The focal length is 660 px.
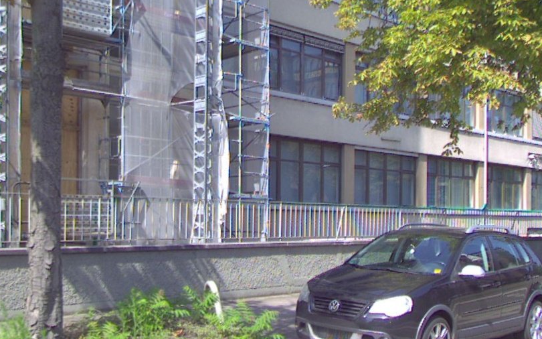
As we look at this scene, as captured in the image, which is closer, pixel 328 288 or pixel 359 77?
pixel 328 288

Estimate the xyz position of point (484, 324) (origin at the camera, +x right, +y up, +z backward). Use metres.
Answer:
(2.46, -1.75, -8.00)

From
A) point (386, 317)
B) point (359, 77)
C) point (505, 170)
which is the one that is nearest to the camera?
point (386, 317)

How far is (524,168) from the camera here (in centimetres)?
4181

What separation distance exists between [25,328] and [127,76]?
8451mm

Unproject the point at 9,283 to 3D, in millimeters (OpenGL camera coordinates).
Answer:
(-3516, -1456, -8526)

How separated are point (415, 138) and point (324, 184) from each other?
688cm

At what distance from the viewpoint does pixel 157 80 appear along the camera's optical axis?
16.0 meters

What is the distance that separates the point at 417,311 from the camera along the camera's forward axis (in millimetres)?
7019

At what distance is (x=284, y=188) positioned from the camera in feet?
87.9

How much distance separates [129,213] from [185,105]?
3112 millimetres

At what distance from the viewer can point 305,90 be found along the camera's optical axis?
27364 millimetres

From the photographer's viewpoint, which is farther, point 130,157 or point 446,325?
point 130,157

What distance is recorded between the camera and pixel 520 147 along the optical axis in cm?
4066

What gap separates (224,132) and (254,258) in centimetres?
620

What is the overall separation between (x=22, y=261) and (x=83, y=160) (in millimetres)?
7595

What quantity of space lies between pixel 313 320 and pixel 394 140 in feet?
81.0

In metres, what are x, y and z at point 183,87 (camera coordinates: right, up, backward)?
(-2.41, 2.16, -18.27)

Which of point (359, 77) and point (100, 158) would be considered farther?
point (100, 158)

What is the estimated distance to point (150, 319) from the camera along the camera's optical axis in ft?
29.2

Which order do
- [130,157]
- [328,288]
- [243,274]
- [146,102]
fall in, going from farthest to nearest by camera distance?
[146,102], [130,157], [243,274], [328,288]

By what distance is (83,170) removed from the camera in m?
16.0

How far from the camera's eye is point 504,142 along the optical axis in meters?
39.2
